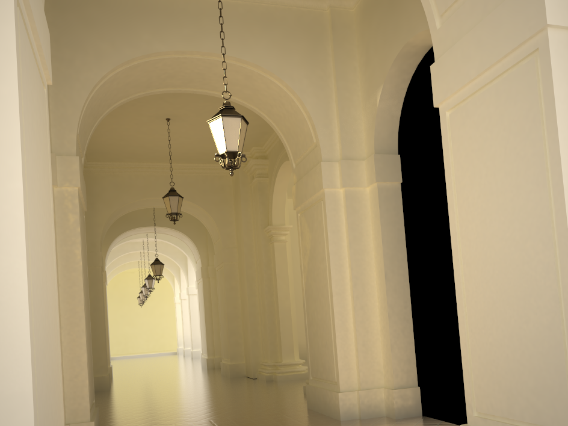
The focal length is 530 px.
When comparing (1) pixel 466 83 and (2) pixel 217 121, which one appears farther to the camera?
(2) pixel 217 121

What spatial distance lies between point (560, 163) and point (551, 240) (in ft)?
1.87

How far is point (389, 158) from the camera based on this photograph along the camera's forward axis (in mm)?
8313

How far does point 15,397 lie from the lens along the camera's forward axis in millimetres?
2589

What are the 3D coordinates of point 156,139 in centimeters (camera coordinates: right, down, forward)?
(-335, -190, 1427)

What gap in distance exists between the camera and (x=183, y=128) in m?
13.7

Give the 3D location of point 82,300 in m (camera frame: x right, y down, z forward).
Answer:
(-2.71, 1.16, 6.96)

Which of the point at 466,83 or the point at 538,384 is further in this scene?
the point at 466,83

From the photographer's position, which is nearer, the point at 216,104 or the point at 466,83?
the point at 466,83

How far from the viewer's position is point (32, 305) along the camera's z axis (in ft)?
9.36

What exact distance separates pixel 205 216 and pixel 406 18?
10626 millimetres

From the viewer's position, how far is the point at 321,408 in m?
8.34

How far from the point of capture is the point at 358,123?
28.5 feet

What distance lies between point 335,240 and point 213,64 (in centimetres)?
333

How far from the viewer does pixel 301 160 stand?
943cm

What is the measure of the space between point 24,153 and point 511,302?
149 inches

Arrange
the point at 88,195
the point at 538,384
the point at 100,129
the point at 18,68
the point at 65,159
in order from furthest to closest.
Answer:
1. the point at 88,195
2. the point at 100,129
3. the point at 65,159
4. the point at 538,384
5. the point at 18,68

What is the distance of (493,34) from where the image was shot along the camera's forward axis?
15.5 feet

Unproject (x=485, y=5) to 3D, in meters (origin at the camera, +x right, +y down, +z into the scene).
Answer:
(1.73, -1.75, 4.87)

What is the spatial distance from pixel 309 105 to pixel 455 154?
379 cm

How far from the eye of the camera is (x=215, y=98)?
12.2 meters

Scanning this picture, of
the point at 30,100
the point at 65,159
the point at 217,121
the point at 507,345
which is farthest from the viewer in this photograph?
the point at 65,159

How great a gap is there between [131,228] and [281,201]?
790cm
